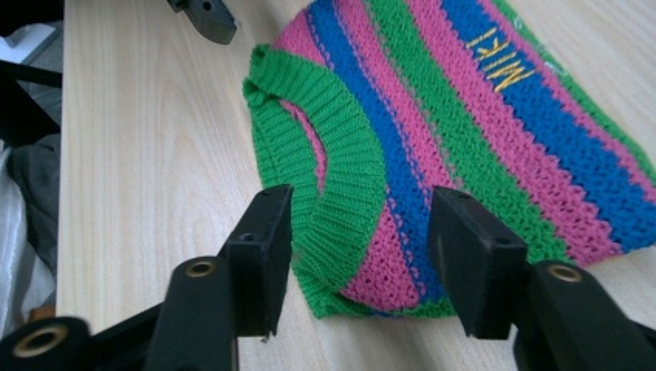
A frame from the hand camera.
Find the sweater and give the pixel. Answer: (433, 132)
